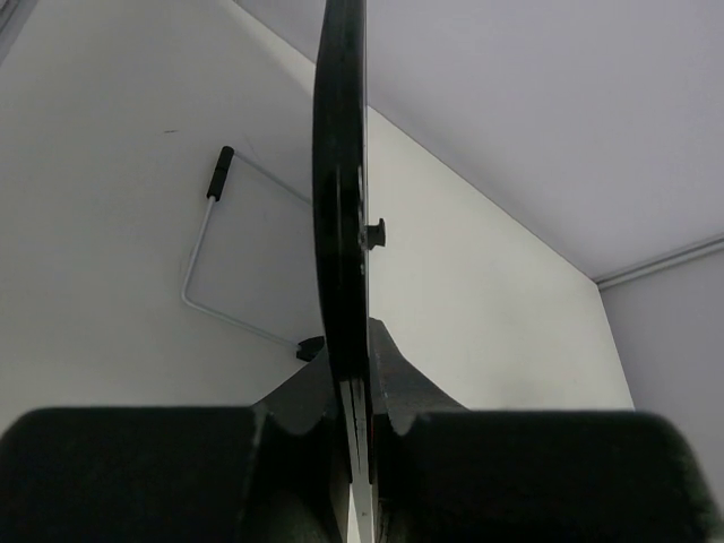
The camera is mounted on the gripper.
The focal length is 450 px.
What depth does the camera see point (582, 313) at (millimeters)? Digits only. 895
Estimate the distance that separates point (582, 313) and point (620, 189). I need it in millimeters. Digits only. 253
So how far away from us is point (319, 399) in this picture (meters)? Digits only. 0.083
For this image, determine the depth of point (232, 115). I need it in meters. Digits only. 0.409
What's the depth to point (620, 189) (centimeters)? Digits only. 80.5
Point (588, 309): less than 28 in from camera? no
